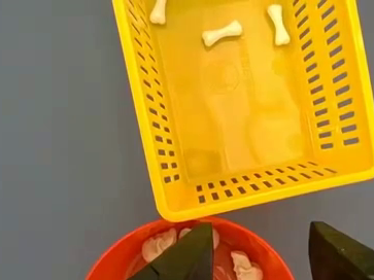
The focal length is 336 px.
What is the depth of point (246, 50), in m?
0.211
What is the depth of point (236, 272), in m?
0.208
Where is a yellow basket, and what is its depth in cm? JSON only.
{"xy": [248, 94], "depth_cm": 21.2}
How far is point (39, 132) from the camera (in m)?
0.204
